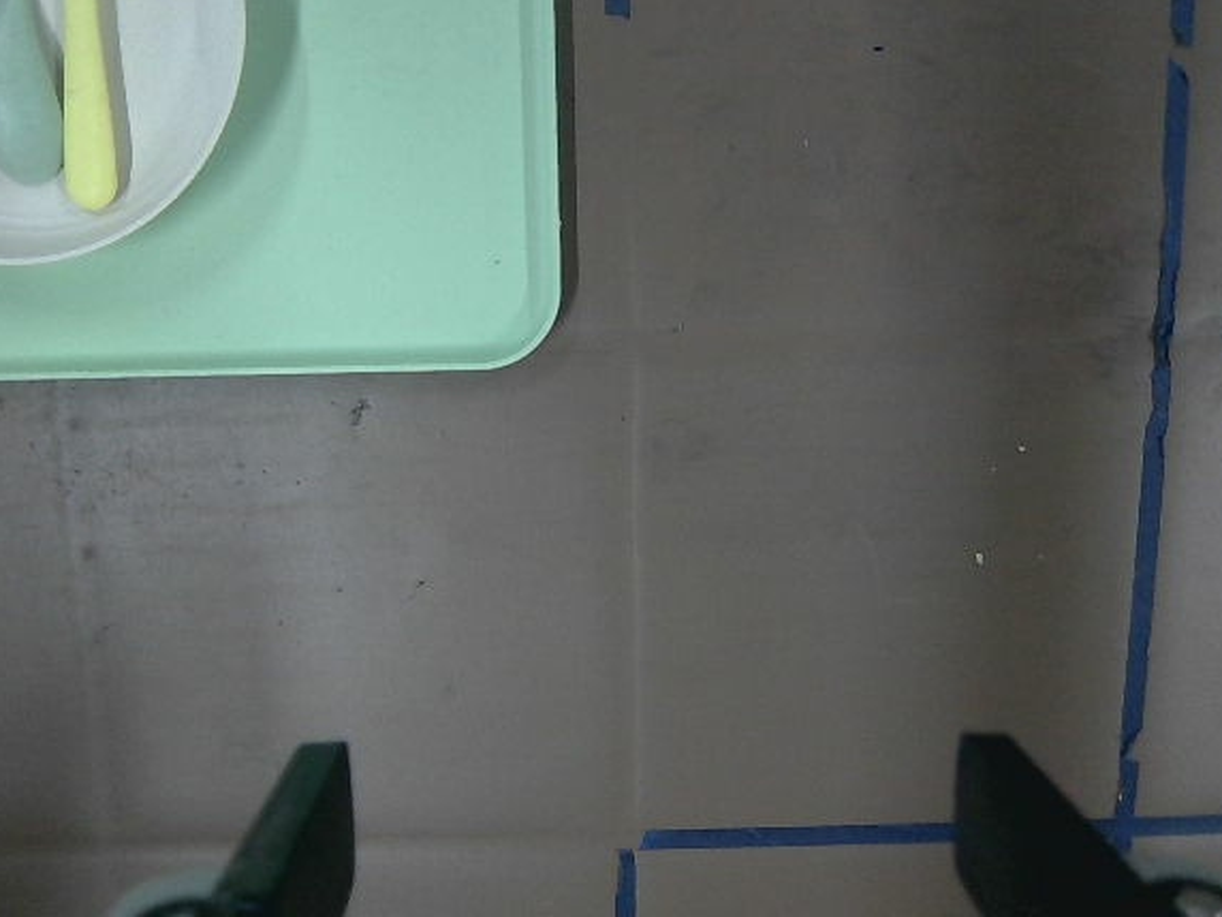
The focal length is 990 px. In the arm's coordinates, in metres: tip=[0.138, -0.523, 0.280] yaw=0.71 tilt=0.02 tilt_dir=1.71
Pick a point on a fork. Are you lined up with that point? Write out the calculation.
Fork: pixel (97, 167)
Going straight down, the gripper lands at: (600, 484)
Gap right in the picture ≈ -0.203 m
Gap up in the picture ≈ 0.137 m
Picture right, in the arm's axes = (cos(yaw), sin(yaw)) = (cos(0.71), sin(0.71)) = (0.758, 0.652)
Picture up, in the arm's axes = (-sin(yaw), cos(yaw)) = (-0.652, 0.758)
Move = gap right × picture right + gap up × picture up = -0.203 × (0.758, 0.652) + 0.137 × (-0.652, 0.758) = (-0.243, -0.029) m
New position = tip + move = (0.138, -0.523) + (-0.243, -0.029) = (-0.105, -0.552) m
Length of the move = √((-0.243)² + (-0.029)²) = 0.245 m
Lined up (within 0.02 m)? 0.245 ≥ 0.02, so no
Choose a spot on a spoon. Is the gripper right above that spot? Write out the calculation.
Spoon: pixel (18, 116)
Going straight down, the gripper lands at: (600, 484)
Gap right in the picture ≈ -0.237 m
Gap up in the picture ≈ 0.160 m
Picture right, in the arm's axes = (cos(yaw), sin(yaw)) = (cos(0.71), sin(0.71)) = (0.758, 0.652)
Picture up, in the arm's axes = (-sin(yaw), cos(yaw)) = (-0.652, 0.758)
Move = gap right × picture right + gap up × picture up = -0.237 × (0.758, 0.652) + 0.160 × (-0.652, 0.758) = (-0.284, -0.033) m
New position = tip + move = (0.138, -0.523) + (-0.284, -0.033) = (-0.146, -0.556) m
Length of the move = √((-0.284)² + (-0.033)²) = 0.286 m
Lined up (within 0.02 m)? 0.286 ≥ 0.02, so no
